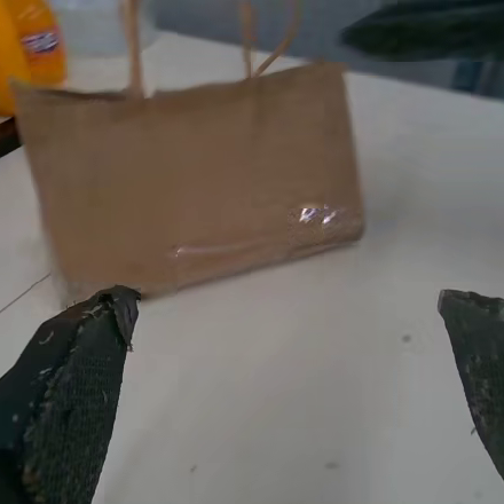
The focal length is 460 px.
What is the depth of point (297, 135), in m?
0.301
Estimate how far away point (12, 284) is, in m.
0.299
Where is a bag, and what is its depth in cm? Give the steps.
Position in the image: (195, 183)
Edge pixels: (30, 170), (346, 90)
Size in the image = sqrt((346 - 30)^2 + (170 - 90)^2) = 326 px
Real size: about 20.6 cm
Distance = focal length * real size / size in the image = 460 * 20.6 / 326 = 29.1 cm
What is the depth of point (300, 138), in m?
0.302
